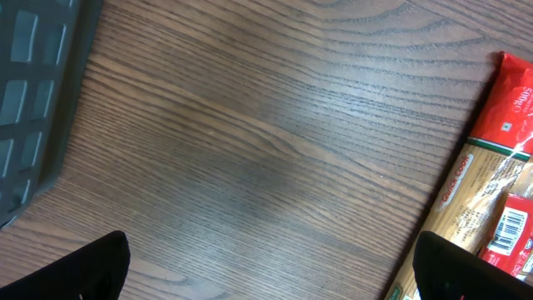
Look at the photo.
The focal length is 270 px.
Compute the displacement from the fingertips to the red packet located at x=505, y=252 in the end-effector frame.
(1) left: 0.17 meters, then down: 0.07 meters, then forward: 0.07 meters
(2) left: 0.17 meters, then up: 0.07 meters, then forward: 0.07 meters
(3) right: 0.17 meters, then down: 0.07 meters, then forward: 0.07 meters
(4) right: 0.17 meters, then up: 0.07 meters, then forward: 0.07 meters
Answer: 3
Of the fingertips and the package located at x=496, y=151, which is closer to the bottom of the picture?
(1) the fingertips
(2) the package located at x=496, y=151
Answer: 1
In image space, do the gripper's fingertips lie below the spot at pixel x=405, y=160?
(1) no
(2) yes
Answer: 2
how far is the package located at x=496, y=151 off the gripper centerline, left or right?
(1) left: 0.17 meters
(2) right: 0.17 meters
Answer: 2
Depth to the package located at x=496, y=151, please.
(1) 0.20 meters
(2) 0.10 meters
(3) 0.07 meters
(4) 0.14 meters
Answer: 1
